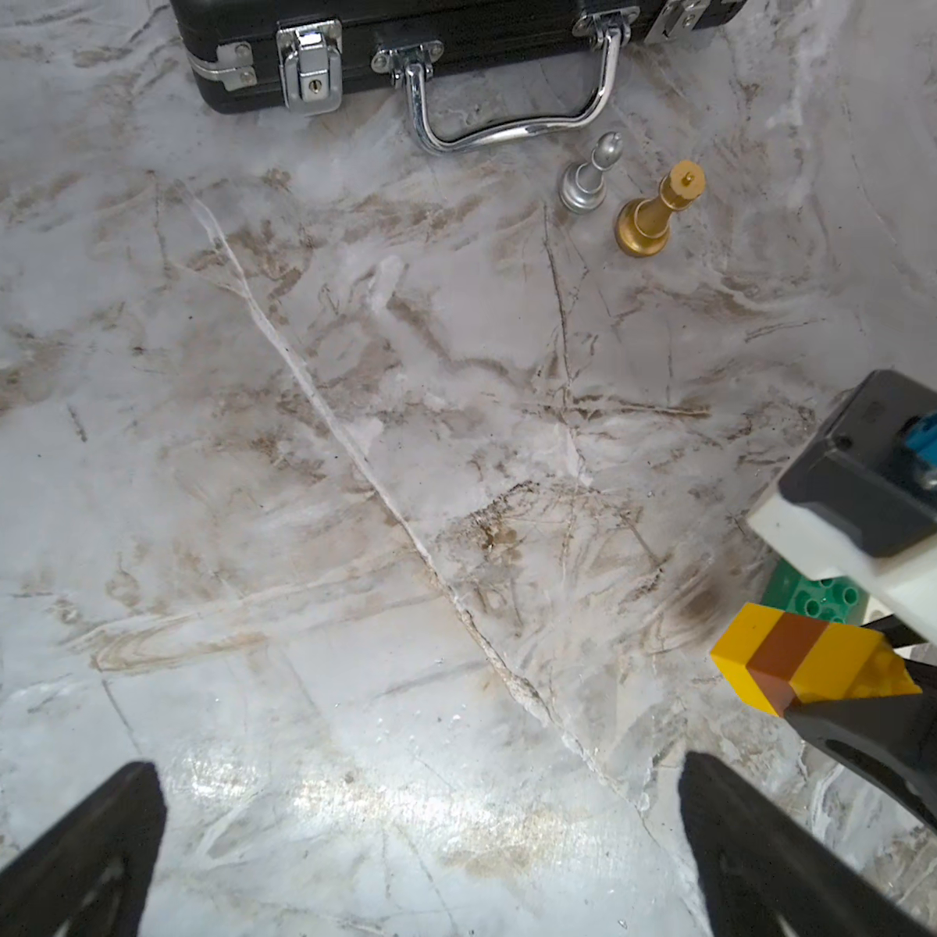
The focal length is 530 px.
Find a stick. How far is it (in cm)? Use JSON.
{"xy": [799, 660], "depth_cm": 20.9}
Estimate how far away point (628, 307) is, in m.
0.286
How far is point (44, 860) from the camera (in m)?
0.071
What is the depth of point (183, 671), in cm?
24.3
